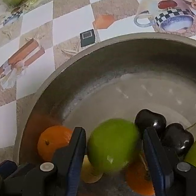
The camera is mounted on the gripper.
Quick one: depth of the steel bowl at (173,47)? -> 6.3 inches
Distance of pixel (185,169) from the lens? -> 3.0 inches
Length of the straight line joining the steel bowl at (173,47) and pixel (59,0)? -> 9.3 inches
